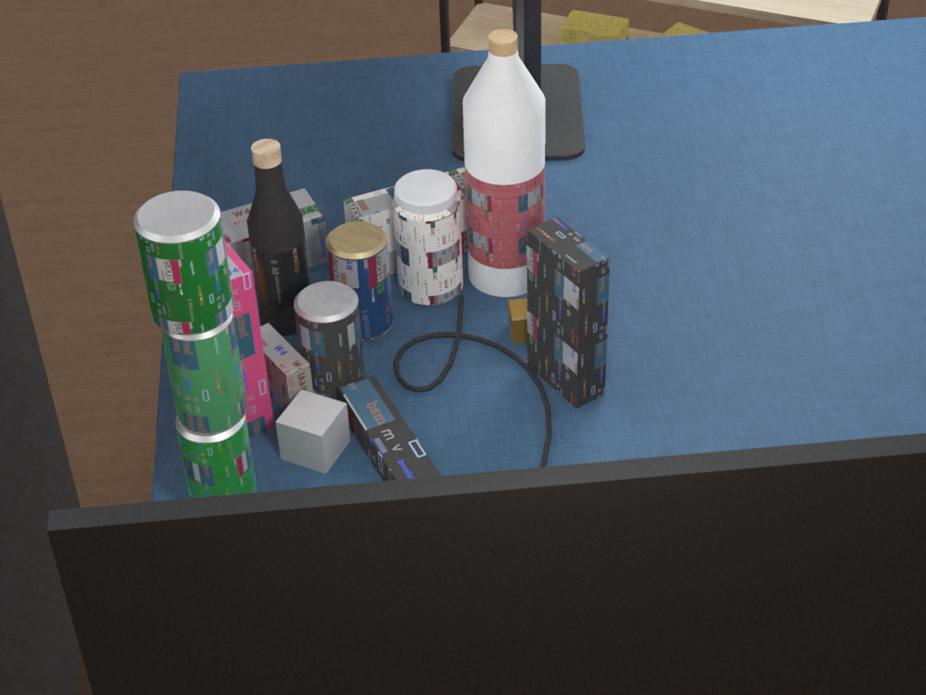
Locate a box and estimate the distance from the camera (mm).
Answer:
[384, 432], 1659 mm

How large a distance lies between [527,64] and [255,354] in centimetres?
63.5

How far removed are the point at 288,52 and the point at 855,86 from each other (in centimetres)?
217.6

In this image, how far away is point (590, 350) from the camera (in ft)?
5.547

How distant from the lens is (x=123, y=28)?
4.219m

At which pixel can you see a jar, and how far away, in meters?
(427, 237), 1.798 meters

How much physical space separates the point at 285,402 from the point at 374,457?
5.07 inches

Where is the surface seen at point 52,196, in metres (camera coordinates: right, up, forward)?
(-0.911, 0.335, 3.664)

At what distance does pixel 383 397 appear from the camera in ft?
5.573

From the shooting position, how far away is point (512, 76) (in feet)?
5.629

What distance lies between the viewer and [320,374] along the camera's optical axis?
1715mm

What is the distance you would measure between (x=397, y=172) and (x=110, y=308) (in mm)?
1443

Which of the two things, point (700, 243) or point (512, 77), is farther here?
point (700, 243)

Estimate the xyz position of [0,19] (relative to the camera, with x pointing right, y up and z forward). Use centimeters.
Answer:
(-119.8, 84.9, 427.3)

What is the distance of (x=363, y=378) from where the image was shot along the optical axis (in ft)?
5.746

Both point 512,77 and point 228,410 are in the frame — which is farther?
point 512,77

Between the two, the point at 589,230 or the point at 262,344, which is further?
the point at 589,230

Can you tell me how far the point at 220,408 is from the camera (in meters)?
1.520

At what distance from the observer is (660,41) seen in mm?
2294
